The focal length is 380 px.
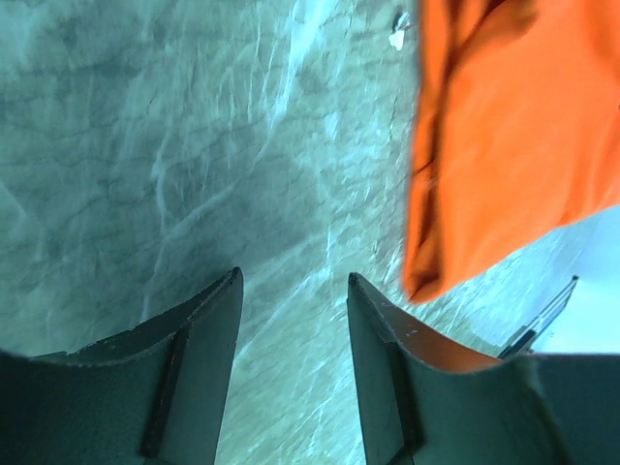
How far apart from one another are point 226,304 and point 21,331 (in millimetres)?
58

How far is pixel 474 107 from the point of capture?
0.585 ft

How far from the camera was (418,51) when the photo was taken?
0.168 m

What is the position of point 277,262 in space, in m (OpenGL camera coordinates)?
(-0.013, -0.012, -0.165)

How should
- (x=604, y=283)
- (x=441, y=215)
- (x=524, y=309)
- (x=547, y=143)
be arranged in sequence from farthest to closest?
(x=604, y=283) → (x=524, y=309) → (x=547, y=143) → (x=441, y=215)

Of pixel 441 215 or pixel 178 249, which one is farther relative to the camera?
pixel 441 215

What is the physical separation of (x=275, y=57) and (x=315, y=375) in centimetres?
17.6

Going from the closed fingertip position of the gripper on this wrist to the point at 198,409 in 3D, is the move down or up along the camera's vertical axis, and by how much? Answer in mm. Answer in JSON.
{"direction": "down", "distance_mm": 26}

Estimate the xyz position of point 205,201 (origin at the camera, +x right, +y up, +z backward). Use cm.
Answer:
(-3.5, 1.1, -13.0)

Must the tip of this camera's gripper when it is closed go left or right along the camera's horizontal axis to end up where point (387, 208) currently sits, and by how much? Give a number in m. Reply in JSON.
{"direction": "right", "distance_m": 0.048}

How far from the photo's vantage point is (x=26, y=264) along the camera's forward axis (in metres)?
0.102

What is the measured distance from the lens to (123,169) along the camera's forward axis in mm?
108

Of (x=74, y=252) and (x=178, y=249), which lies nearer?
(x=74, y=252)

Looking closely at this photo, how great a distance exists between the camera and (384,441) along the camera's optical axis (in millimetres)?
80

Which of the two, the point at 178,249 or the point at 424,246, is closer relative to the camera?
the point at 178,249

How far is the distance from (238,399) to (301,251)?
8.2cm

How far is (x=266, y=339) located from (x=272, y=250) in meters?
0.049

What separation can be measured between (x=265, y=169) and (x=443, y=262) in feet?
0.415

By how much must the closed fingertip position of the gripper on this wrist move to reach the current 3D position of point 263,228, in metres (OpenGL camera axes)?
(-0.012, 0.020, -0.002)

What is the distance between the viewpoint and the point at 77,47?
0.089 m

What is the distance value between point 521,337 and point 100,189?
662 millimetres

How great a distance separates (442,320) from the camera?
0.330 meters

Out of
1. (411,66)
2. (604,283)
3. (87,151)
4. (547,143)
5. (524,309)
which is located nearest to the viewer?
(87,151)

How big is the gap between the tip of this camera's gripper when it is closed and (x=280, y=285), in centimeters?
2.5

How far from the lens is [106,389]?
53mm

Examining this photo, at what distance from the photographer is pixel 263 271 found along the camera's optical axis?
162 mm

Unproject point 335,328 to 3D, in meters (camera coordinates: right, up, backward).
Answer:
(0.016, -0.054, -0.220)
